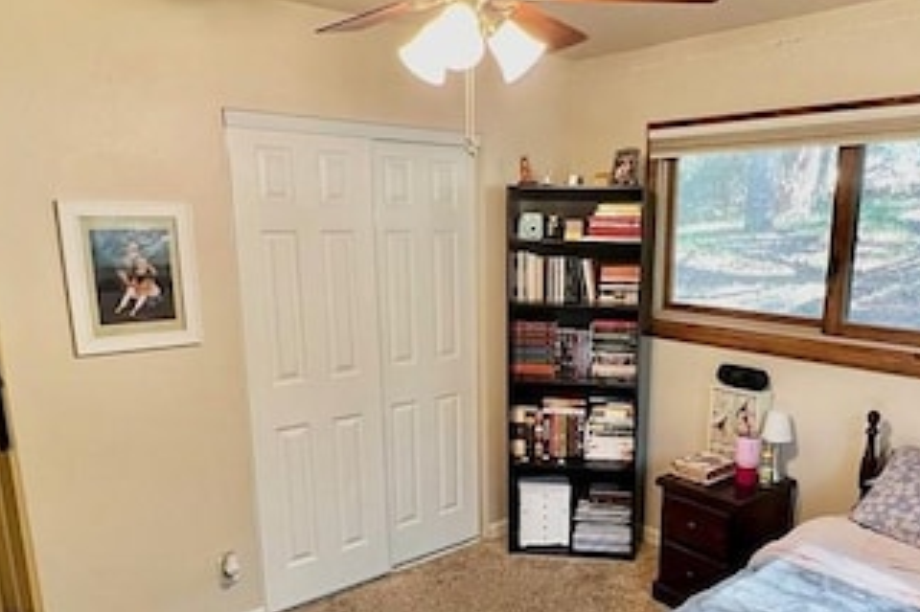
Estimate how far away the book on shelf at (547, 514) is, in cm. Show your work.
Edge pixels: (543, 478), (543, 550)
Real size: about 36.4 cm
Apparent size = 550 - 478 = 72 px
Focal length: about 730 px
Depth = focal length * real size / apparent size = 730 * 36.4 / 72 = 369.1 cm
